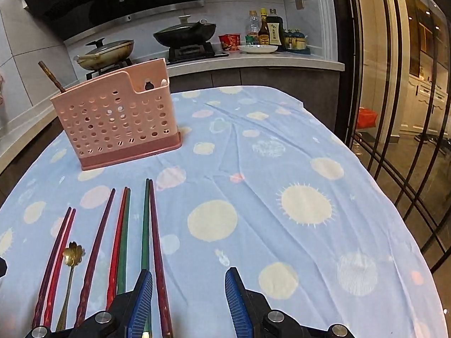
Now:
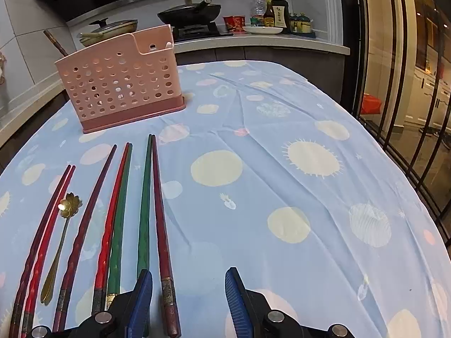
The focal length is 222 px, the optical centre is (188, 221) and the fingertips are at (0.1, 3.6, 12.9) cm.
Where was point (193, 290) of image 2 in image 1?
out of view
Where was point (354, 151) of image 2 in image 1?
[347, 192]
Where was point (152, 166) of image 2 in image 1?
[150, 216]
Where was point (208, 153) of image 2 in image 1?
[204, 204]
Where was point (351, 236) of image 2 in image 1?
[337, 288]
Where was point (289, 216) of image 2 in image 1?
[279, 272]
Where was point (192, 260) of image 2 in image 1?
[190, 318]
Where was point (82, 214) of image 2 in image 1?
[85, 264]
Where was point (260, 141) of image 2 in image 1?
[255, 189]
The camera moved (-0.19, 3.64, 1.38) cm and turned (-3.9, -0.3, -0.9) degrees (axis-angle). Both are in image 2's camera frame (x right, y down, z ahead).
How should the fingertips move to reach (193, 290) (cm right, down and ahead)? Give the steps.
In image 1: out of view, so can't triangulate
Estimated depth ≈ 13.9 cm
Right of the camera ≈ 0.3 cm
Down from the camera ≈ 4.5 cm
From the fingertips = (right, down, depth) − fingertips = (0.3, 4.5, 13.9) − (0.1, 3.6, 12.9) = (0.2, 0.9, 1.0) cm
If I closed now, would that point be between the fingertips? maybe
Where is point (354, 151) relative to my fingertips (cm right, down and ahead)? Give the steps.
In image 1: (347, 192)
Lens distortion: too large to triangulate
Estimated depth ≈ 20.1 cm
Right of the camera ≈ 20.0 cm
Down from the camera ≈ -8.4 cm
From the fingertips = (right, down, depth) − fingertips = (20.0, -8.4, 20.1) − (0.1, 3.6, 12.9) = (19.9, -12.0, 7.2) cm
If I closed now, would that point be between the fingertips? no
